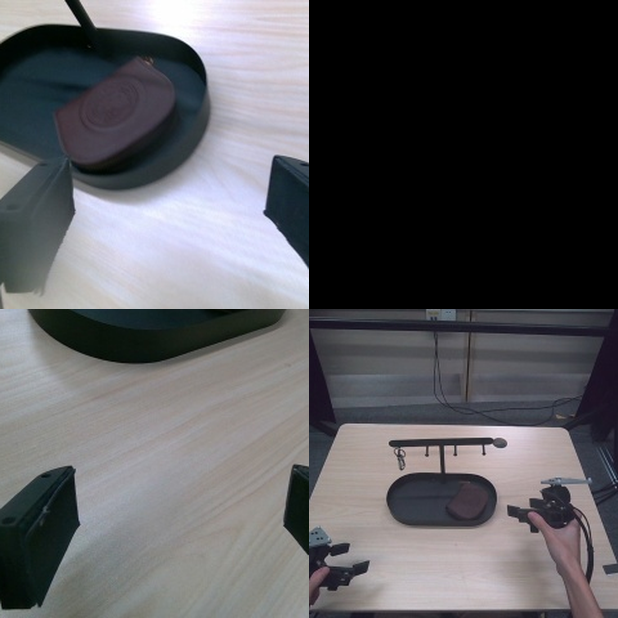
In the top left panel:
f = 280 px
Any idea how wide the dark brown pouch near column 117, row 119 is? (Unit: inches) Answer: 4.1 inches.
What's the distance between the dark brown pouch near column 117, row 119 and the black tray near column 195, row 126? (Unit: inches) Answer: 2.5 inches.
